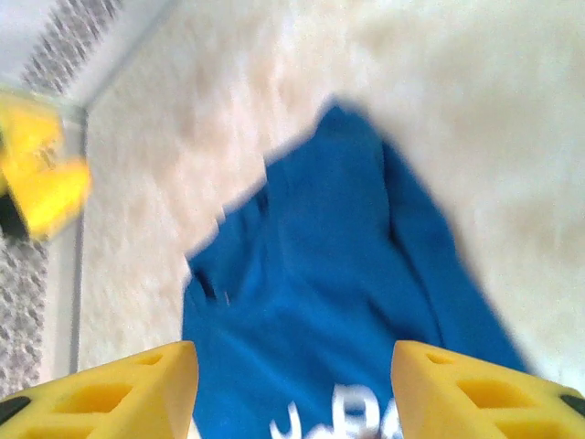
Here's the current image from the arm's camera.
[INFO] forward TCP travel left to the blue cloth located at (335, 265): 11.8 cm
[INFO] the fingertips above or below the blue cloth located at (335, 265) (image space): Below
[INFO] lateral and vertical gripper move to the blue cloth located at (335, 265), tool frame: 2.6 cm to the right / 4.6 cm down
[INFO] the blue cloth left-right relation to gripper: Right
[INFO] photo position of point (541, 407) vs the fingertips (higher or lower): Lower
